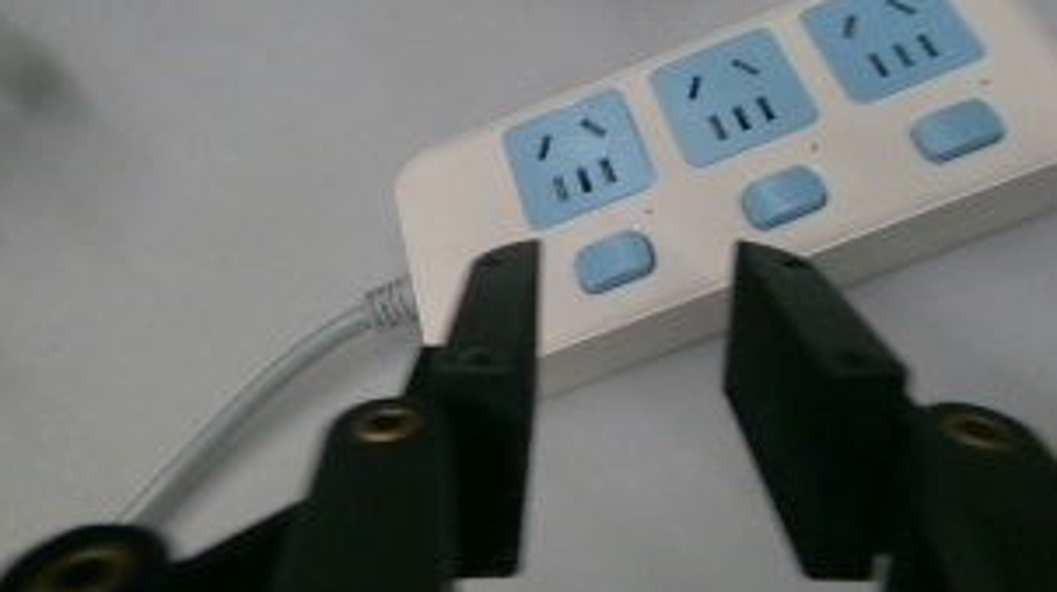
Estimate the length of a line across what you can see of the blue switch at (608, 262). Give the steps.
Real size ~ 1.8 cm
Opposite edges: (577, 273), (650, 249)
Apparent size = sqrt((650 - 577)**2 + (273 - 249)**2) = 77 px
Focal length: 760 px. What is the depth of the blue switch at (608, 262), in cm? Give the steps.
Distance from the camera = focal length * real size / apparent size = 760 * 1.8 / 77 = 17.8 cm
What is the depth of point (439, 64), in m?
0.266
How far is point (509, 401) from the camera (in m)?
0.075
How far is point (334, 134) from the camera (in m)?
0.264
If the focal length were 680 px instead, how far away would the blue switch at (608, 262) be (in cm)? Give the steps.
Distance from the camera = focal length * real size / apparent size = 680 * 1.8 / 77 = 15.9 cm
